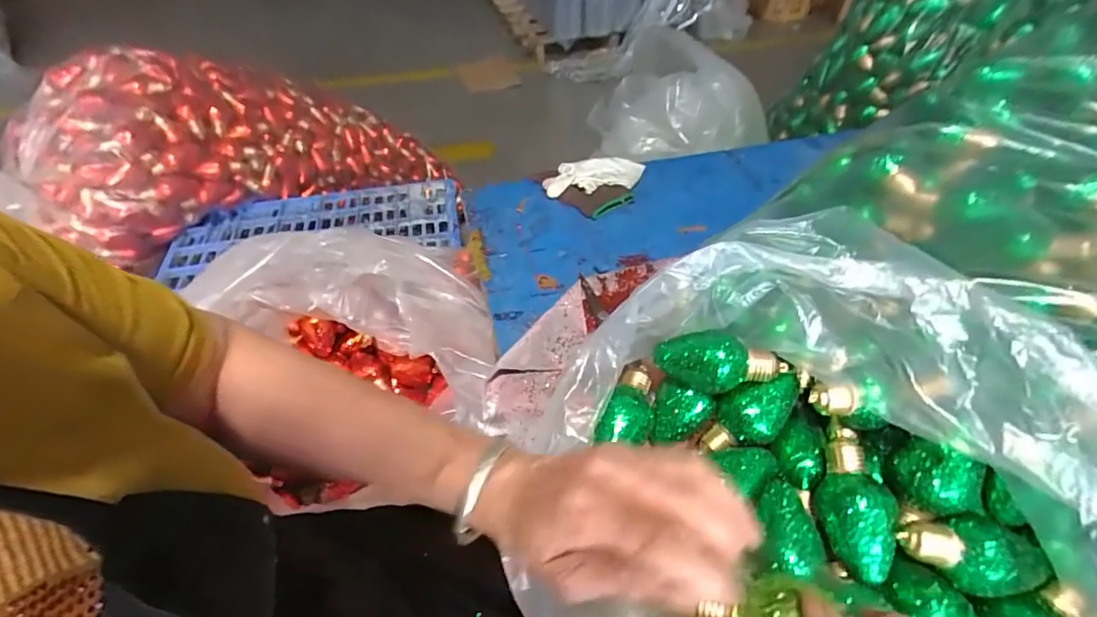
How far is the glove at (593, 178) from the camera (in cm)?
73.6
